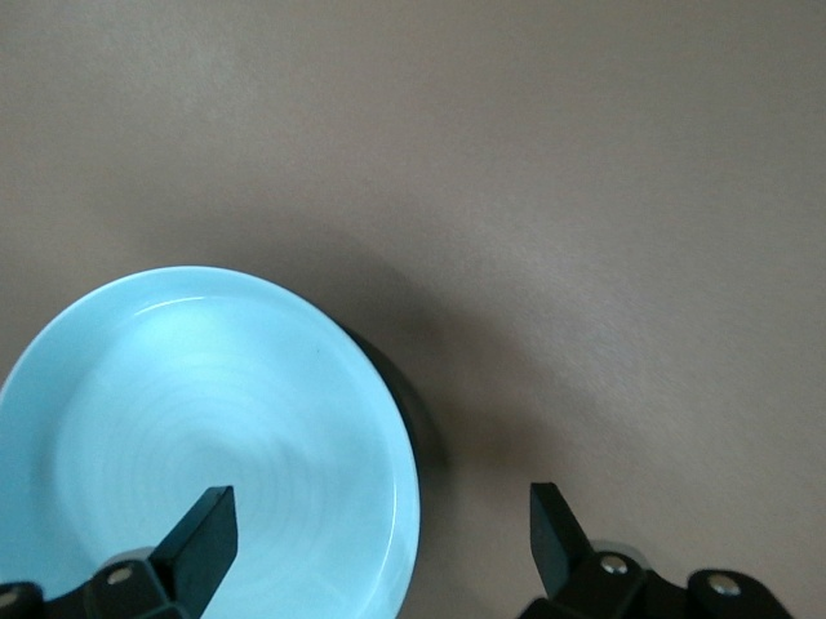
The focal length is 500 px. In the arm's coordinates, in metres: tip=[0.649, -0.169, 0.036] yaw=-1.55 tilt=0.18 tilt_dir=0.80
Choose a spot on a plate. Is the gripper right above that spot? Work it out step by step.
Plate: pixel (185, 379)
Where the gripper would land: (398, 465)
Gap right in the image ≈ -0.094 m
Gap up in the image ≈ 0.032 m
Image right, in the arm's axes = (cos(yaw), sin(yaw)) = (cos(-1.55), sin(-1.55)) = (0.021, -1.000)
Image up, in the arm's axes = (-sin(yaw), cos(yaw)) = (1.000, 0.021)
Move = gap right × image right + gap up × image up = -0.094 × (0.021, -1.000) + 0.032 × (1.000, 0.021) = (0.030, 0.095) m
New position = tip + move = (0.649, -0.169) + (0.030, 0.095) = (0.679, -0.074) m
Distance to move = √(0.030² + 0.095²) = 0.100 m
Lined up (within 0.02 m)? 0.100 ≥ 0.02, so no
